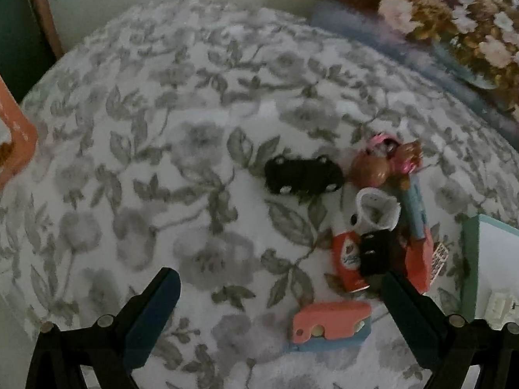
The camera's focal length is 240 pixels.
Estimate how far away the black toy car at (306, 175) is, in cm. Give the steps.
Real size ≈ 7.5 cm
Edge pixels: (265, 175), (343, 175)
Size in the image = 343 - 265 = 78 px
Depth = focal length · real size / size in the image = 240 · 7.5 / 78 = 23.1 cm
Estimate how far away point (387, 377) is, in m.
0.172
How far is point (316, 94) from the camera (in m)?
0.293
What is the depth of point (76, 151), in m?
0.222
